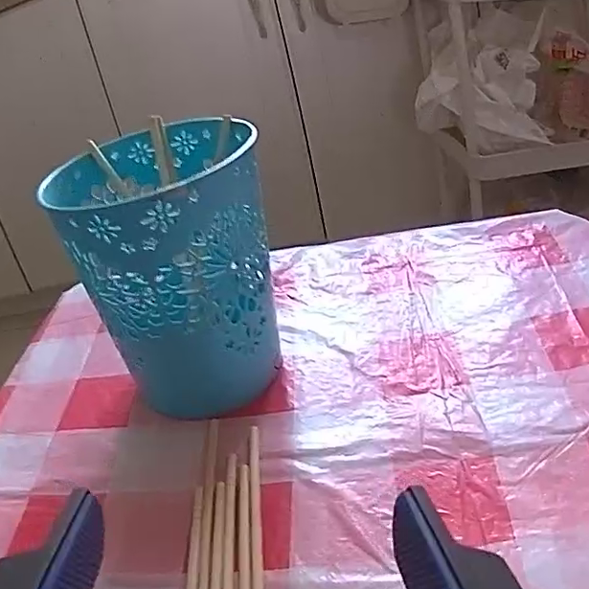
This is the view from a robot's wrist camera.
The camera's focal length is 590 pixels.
width of the turquoise cut-out bin located at (177, 280) more than 0.2 metres?
(a) No
(b) Yes

(a) No

In which direction, left or right, would the turquoise cut-out bin located at (177, 280) need to slide to be horizontally centred in this wrist-camera image?
(a) left
(b) right

(b) right

